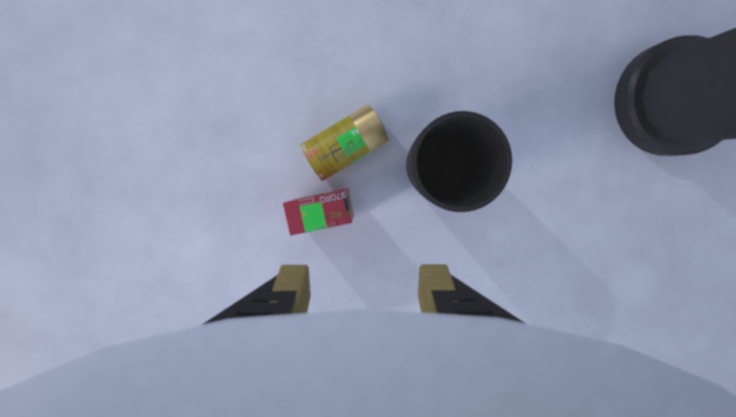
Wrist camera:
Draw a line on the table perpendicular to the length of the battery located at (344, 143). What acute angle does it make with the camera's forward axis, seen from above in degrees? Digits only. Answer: 31
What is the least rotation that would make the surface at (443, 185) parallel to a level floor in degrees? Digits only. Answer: 1
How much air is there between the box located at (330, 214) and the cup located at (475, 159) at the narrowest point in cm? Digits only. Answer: 4
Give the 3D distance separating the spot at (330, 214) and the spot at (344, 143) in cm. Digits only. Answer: 6
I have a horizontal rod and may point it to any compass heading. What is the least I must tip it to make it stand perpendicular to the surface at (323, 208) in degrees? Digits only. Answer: 90
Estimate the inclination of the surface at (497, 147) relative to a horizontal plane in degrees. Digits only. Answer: 89
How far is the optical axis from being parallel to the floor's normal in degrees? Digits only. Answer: 5
